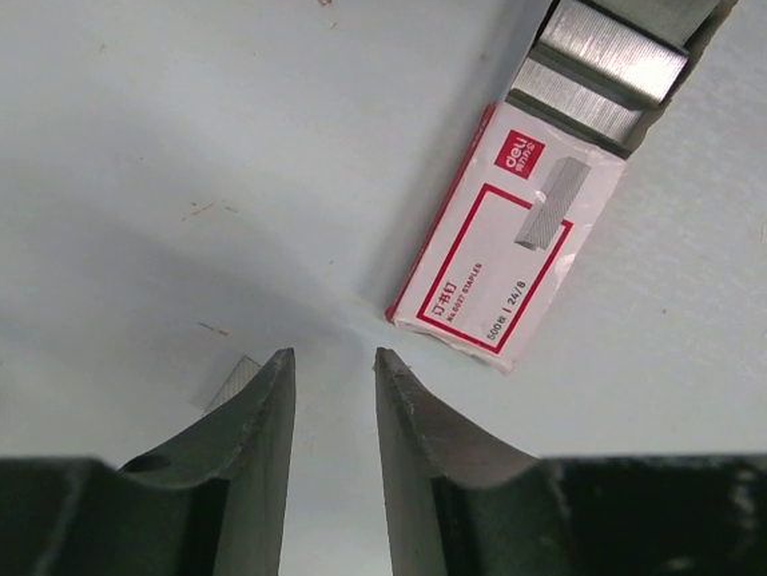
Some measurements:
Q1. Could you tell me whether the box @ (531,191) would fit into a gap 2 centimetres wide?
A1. nope

